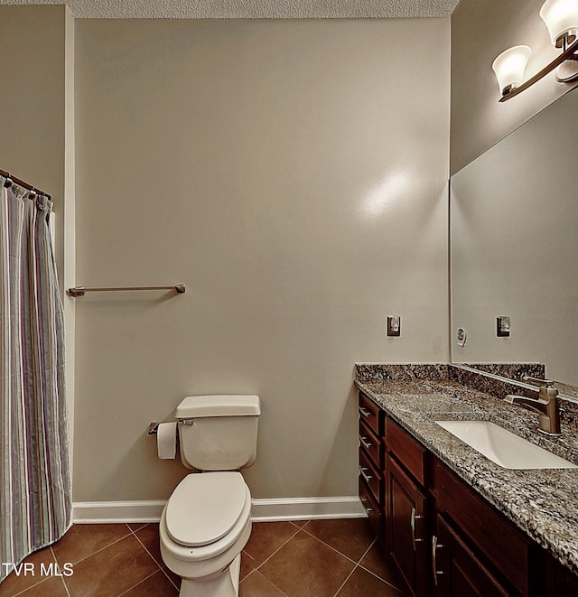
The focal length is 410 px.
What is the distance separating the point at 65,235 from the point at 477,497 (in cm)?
216

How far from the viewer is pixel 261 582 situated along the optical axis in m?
1.76

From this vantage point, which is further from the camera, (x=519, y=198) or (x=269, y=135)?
(x=269, y=135)

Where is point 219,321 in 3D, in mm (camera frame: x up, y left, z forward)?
(-124, 385, 2256)

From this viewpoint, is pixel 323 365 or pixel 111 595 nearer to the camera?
pixel 111 595

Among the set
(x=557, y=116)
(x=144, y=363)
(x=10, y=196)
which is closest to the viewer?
(x=557, y=116)

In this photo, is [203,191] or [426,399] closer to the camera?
[426,399]

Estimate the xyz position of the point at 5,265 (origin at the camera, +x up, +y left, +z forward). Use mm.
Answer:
(136, 1183, 1716)

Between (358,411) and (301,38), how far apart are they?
2096mm

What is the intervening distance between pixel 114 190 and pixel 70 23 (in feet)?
3.01

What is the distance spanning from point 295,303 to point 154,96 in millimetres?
1382

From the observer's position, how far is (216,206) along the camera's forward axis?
227cm

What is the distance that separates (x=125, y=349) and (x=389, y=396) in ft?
4.64

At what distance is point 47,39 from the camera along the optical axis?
7.16 feet

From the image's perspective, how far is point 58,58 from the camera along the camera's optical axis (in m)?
2.18

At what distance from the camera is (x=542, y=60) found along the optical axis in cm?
159

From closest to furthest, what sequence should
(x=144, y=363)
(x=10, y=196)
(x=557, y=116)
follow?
(x=557, y=116), (x=10, y=196), (x=144, y=363)

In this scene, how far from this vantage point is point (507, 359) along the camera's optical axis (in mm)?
1793

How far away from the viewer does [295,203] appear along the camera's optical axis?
2277 millimetres

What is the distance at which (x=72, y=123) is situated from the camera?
2.24m

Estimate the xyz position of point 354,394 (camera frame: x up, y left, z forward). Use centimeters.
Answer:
(-53, -37, 229)

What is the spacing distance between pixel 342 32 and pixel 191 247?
57.5 inches

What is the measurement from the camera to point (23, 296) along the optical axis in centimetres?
188
